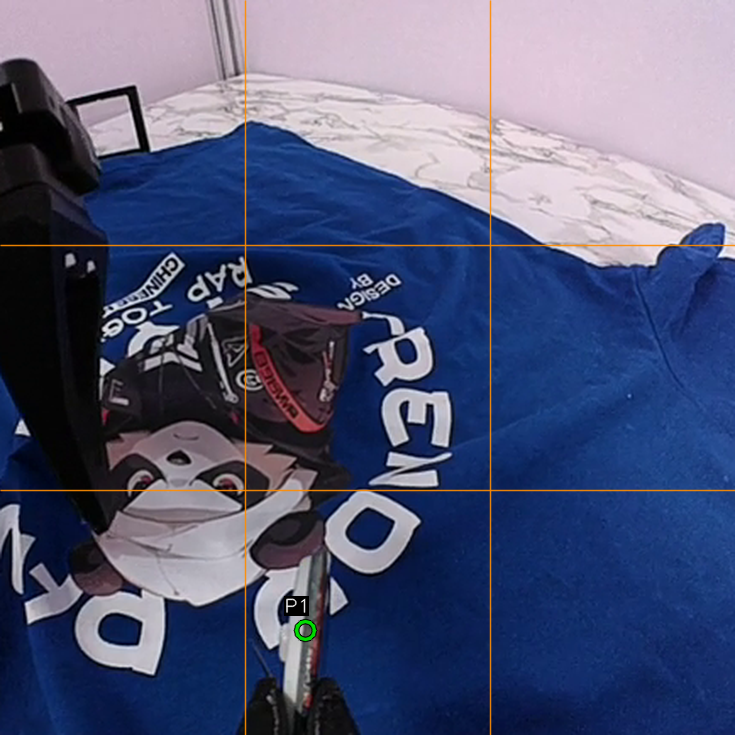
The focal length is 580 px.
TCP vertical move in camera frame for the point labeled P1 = up
